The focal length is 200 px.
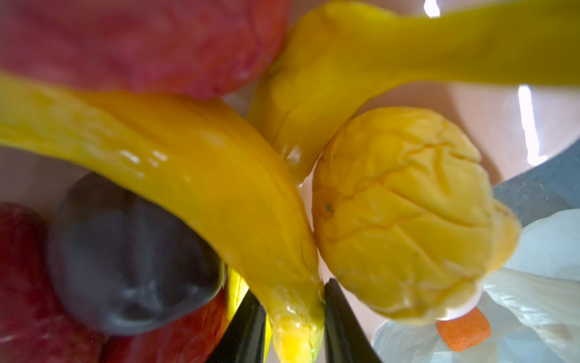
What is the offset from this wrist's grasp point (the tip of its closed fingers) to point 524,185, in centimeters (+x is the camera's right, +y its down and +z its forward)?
(23.0, -4.2, 10.6)

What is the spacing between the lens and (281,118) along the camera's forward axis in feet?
0.22

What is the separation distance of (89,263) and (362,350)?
85mm

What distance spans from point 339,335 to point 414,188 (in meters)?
0.05

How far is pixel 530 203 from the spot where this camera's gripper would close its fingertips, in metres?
0.29

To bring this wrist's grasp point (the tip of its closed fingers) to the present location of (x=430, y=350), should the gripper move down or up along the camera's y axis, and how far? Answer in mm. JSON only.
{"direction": "down", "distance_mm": 217}

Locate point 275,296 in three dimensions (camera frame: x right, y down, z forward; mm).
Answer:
(-6, 38, 69)

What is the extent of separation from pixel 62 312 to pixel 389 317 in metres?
0.11

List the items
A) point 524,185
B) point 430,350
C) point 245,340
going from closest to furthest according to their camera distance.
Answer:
point 245,340
point 524,185
point 430,350

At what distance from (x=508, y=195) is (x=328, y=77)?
25.3cm

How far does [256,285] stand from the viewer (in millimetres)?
67

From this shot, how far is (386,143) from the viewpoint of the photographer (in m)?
0.07

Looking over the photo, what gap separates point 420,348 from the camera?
0.32m

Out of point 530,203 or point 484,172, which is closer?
point 484,172

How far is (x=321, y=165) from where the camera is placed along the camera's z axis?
0.260ft

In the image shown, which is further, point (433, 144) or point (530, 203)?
point (530, 203)

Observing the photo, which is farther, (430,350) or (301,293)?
(430,350)

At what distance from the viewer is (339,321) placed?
68 mm

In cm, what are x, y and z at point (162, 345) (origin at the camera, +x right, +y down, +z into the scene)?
(-5.3, 6.4, 8.2)

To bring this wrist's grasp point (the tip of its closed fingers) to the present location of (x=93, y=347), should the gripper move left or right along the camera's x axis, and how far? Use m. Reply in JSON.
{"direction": "left", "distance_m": 0.071}

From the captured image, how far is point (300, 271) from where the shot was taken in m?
0.07

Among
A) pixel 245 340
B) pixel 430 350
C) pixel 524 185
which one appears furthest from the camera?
pixel 430 350

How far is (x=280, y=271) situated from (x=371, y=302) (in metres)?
0.03

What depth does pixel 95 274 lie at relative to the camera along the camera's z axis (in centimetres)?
6.2

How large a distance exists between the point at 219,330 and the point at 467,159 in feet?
0.40

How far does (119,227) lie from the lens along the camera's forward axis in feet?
0.21

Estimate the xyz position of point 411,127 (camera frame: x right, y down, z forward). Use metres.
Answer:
(0.039, -0.015, 0.066)
